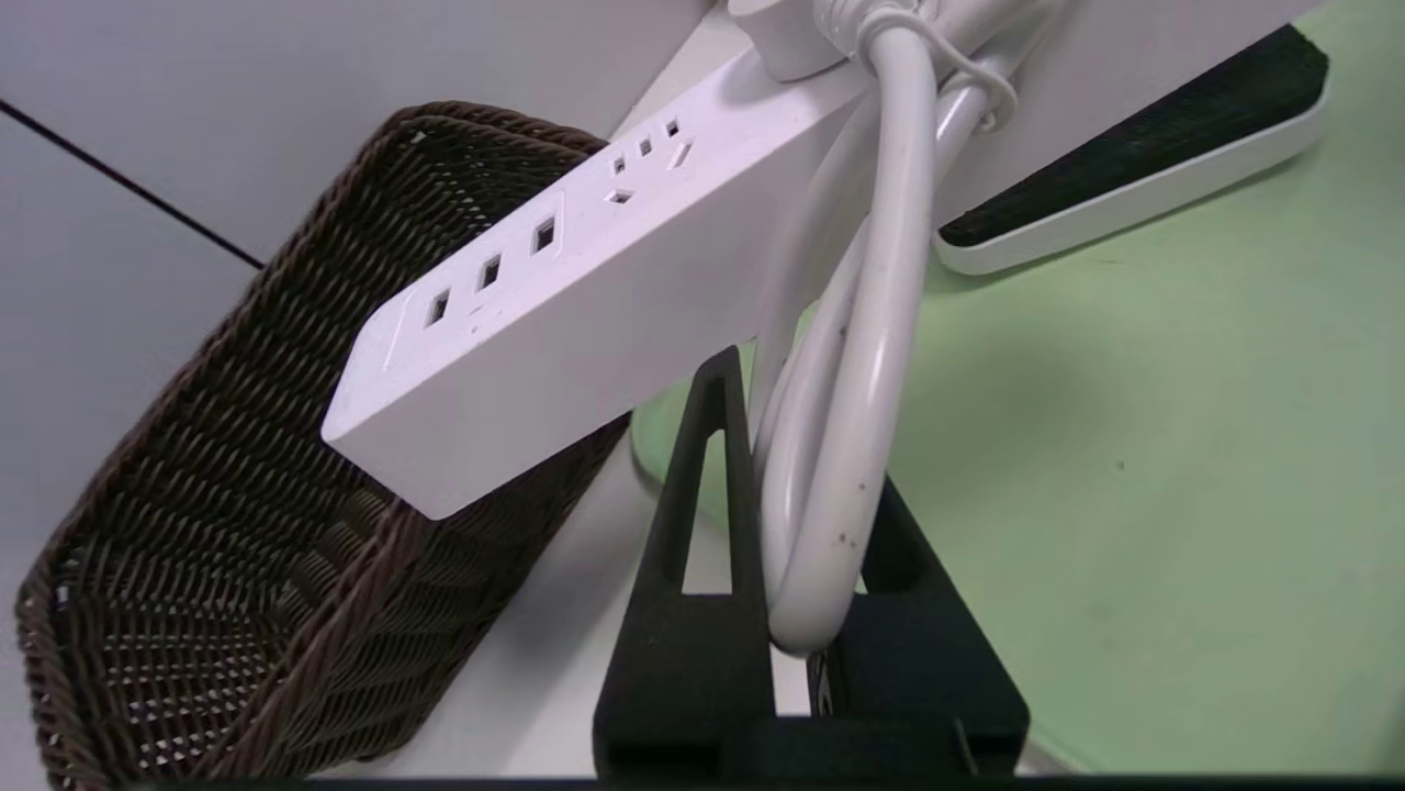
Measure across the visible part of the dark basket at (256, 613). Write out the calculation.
Actual size ~ 18.9 cm
Edges: (187, 364), (511, 595)
Apparent size = sqrt((511 - 187)**2 + (595 - 364)**2) = 398 px
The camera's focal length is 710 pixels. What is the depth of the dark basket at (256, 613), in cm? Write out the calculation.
Distance from the camera = focal length * actual size / apparent size = 710 * 18.9 / 398 = 33.7 cm
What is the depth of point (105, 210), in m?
0.296
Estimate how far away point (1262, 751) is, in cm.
17.8
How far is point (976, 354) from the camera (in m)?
0.264
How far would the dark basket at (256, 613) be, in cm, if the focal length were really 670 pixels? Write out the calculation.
Distance from the camera = focal length * actual size / apparent size = 670 * 18.9 / 398 = 31.8 cm
